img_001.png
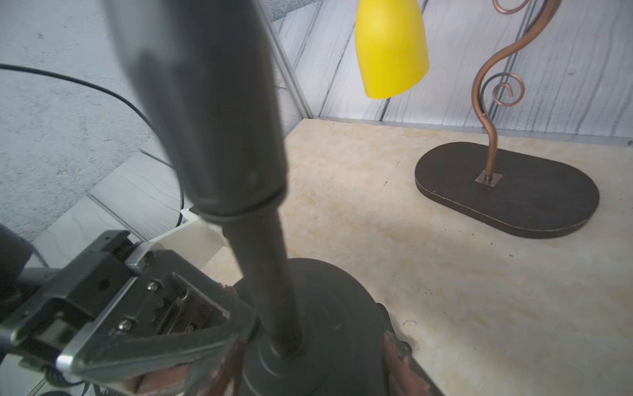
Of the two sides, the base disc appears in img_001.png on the right.
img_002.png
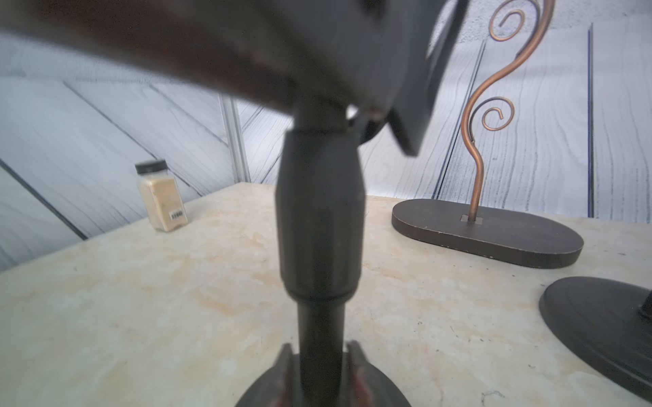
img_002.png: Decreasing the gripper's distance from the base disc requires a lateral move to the right.
